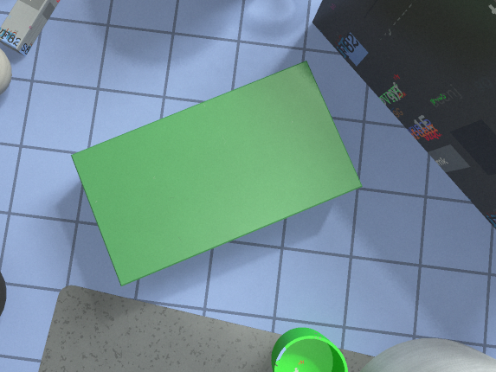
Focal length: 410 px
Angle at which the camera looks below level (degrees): 84
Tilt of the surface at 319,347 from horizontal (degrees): 0
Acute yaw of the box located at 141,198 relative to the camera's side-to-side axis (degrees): 23
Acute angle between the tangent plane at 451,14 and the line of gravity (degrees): 0
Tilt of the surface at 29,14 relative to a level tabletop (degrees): 1
